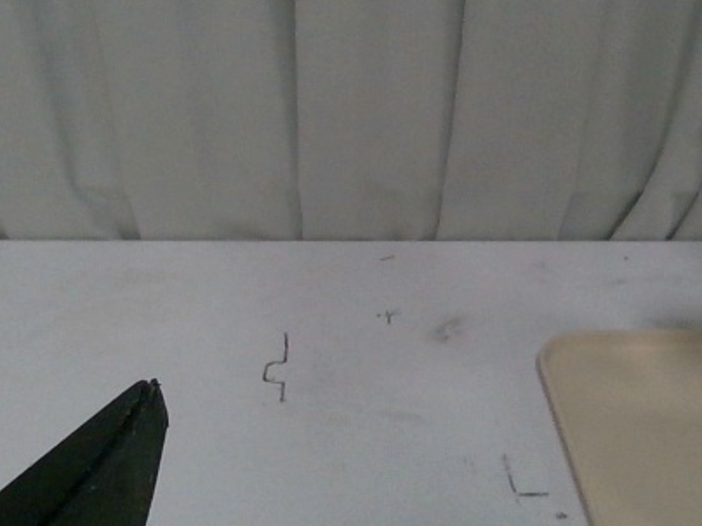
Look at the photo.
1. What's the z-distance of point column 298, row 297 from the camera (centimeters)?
55.6cm.
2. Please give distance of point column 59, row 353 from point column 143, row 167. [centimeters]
16.2cm.
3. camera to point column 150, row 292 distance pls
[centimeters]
56.5cm.
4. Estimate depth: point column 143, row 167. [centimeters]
56.9cm.
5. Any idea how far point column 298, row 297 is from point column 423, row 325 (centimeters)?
10.3cm.
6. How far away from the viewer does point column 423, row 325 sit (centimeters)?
52.5cm.
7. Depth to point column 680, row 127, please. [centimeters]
53.7cm.
